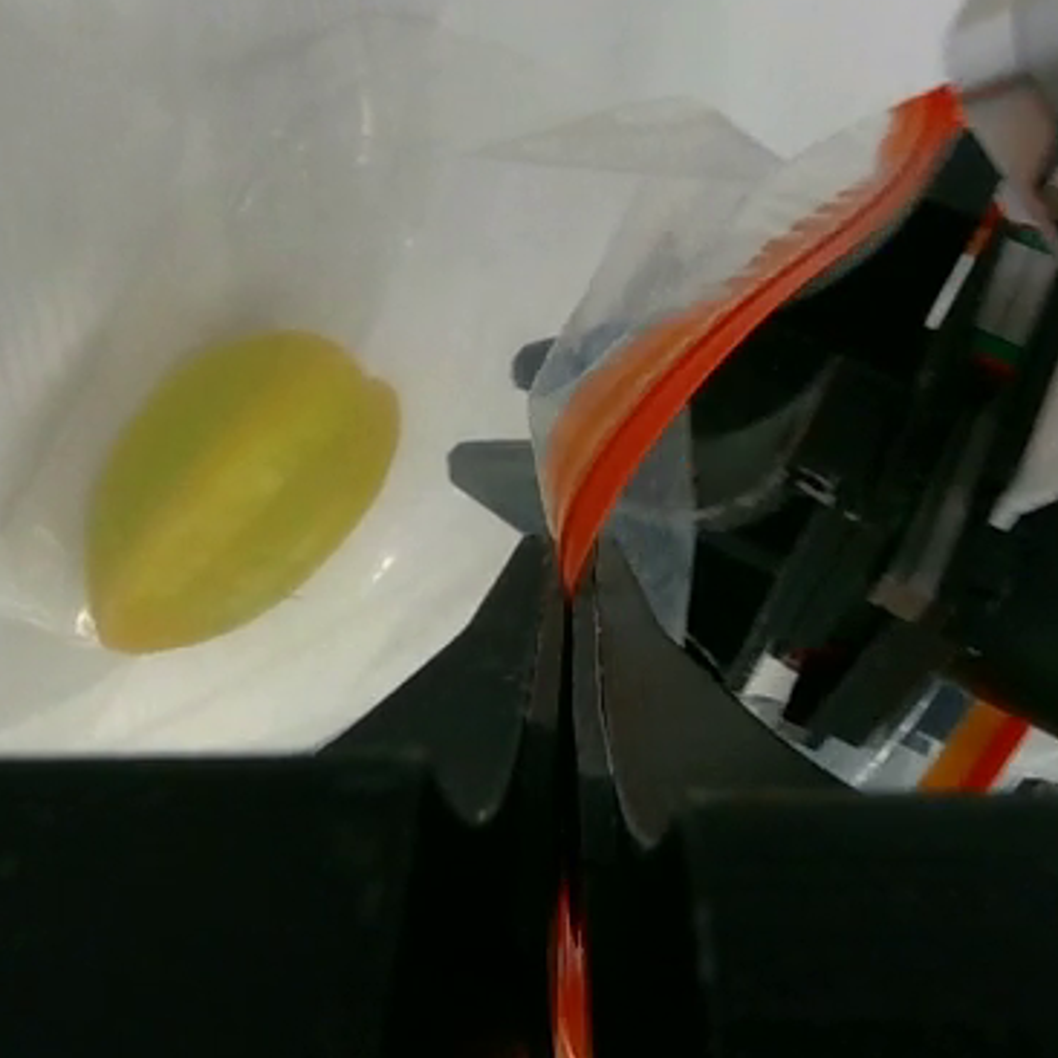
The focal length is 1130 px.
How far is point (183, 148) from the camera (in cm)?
28.9
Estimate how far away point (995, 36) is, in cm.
11.9
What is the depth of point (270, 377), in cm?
32.4
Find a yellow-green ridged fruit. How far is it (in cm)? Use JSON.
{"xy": [238, 484], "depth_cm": 31.8}
